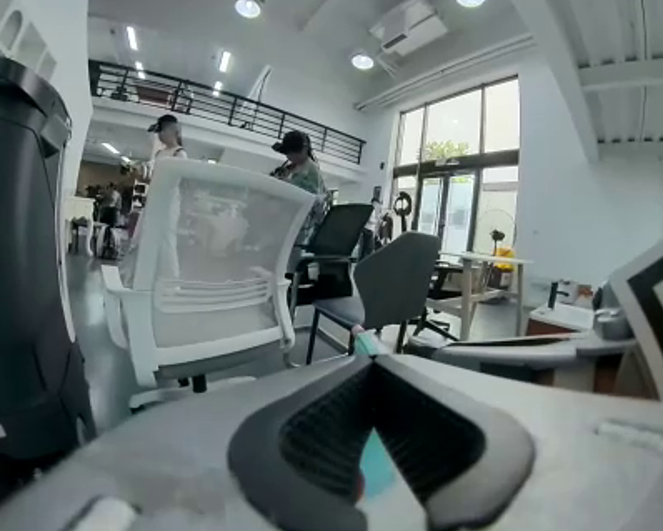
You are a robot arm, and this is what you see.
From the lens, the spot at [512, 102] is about 3.08 m away.
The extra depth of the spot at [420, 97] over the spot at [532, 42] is 2.28 m.
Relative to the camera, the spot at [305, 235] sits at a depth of 1.77 m.
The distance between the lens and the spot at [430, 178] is 4.73 m.
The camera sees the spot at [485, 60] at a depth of 2.91 m.
